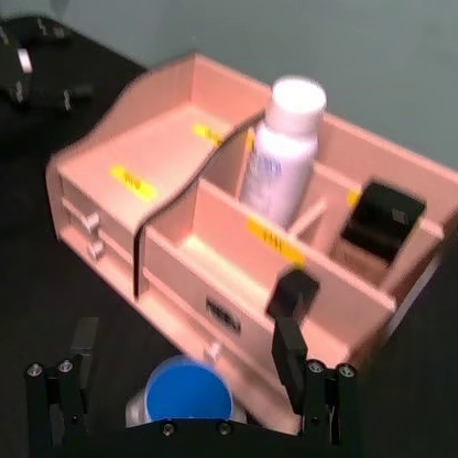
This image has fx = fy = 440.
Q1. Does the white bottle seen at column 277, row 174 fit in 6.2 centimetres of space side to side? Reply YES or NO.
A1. YES

